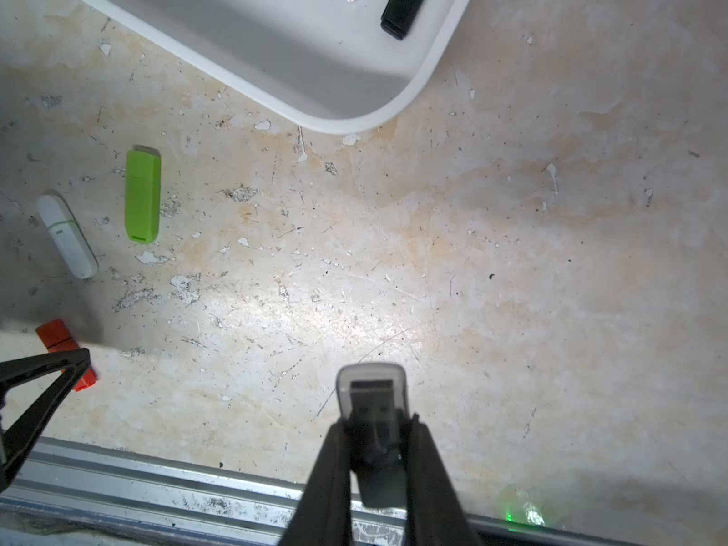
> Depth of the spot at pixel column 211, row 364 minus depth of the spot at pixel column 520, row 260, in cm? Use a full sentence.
The extra depth of the spot at pixel column 211, row 364 over the spot at pixel column 520, row 260 is 3.7 cm.
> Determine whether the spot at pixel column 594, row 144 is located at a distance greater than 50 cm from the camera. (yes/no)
No.
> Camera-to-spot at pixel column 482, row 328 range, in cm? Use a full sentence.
From the lens, the spot at pixel column 482, row 328 is about 22.5 cm away.
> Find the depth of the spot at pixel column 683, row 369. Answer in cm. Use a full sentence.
The spot at pixel column 683, row 369 has a depth from the camera of 22.0 cm.
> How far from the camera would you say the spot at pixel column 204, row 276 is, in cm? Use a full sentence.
In camera coordinates, the spot at pixel column 204, row 276 has a depth of 23.2 cm.
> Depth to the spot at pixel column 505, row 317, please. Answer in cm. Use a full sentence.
The estimated depth of the spot at pixel column 505, row 317 from the camera is 22.2 cm.
